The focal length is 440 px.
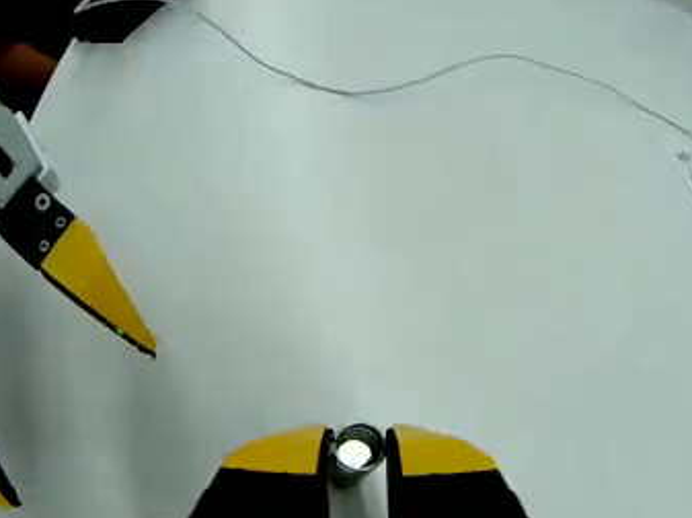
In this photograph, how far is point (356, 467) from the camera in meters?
0.128

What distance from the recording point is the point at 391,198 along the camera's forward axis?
26.7 centimetres

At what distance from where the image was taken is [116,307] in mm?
124

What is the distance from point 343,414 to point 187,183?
172mm

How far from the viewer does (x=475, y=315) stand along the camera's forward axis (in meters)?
0.225

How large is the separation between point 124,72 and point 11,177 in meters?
0.285

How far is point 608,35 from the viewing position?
45.6 centimetres

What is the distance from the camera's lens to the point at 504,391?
202 mm

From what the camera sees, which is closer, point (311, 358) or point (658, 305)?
point (311, 358)

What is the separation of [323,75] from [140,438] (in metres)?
0.299

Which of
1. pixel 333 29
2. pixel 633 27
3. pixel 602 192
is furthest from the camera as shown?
pixel 633 27

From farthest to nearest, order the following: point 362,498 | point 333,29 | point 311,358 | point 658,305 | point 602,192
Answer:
point 333,29, point 602,192, point 658,305, point 311,358, point 362,498

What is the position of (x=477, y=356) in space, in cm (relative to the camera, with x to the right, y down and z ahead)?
(6.7, 5.1, 21.2)

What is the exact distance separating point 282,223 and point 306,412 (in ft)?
0.364

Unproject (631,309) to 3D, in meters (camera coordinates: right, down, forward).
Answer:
(0.179, 0.035, 0.230)

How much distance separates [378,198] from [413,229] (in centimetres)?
3.0

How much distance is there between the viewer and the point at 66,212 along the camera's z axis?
0.391ft

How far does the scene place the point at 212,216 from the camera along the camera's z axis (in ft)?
0.824

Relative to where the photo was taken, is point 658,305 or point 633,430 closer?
point 633,430

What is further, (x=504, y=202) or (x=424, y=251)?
(x=504, y=202)

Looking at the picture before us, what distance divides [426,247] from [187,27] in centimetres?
34.2

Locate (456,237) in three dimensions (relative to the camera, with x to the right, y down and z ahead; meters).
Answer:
(0.066, -0.012, 0.253)

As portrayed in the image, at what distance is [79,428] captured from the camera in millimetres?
175
